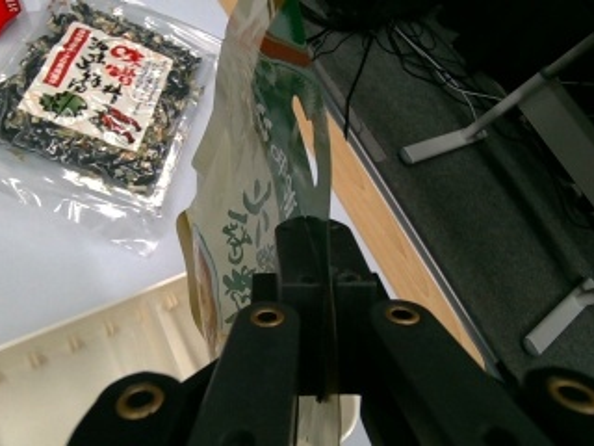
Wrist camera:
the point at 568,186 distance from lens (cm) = 190
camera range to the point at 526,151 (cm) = 189
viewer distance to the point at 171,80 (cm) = 39
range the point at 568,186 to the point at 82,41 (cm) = 210
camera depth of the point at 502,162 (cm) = 178
